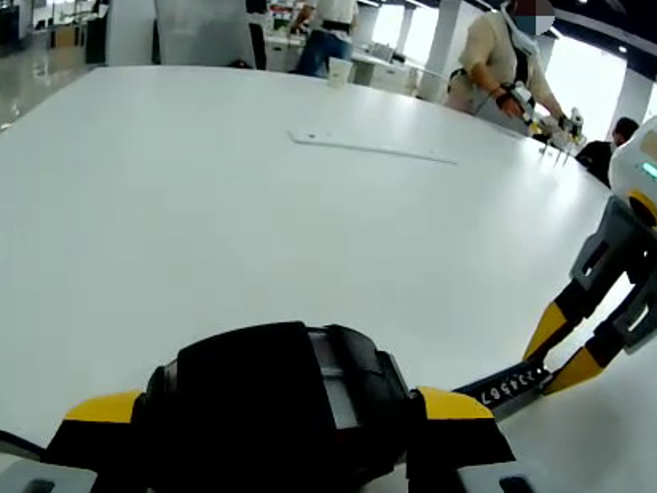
Measured from the camera, the blade at (501, 390) is seventeen centimetres away.
Seen from the camera, the dark case at (263, 458) lies at a depth of seven centimetres.
From the look of it, point (351, 308) is twenty-three centimetres from the camera.
The range from the camera to point (192, 82) is seventy-one centimetres.
Between point (463, 347) and point (319, 249), the one that comes first in depth is point (463, 347).
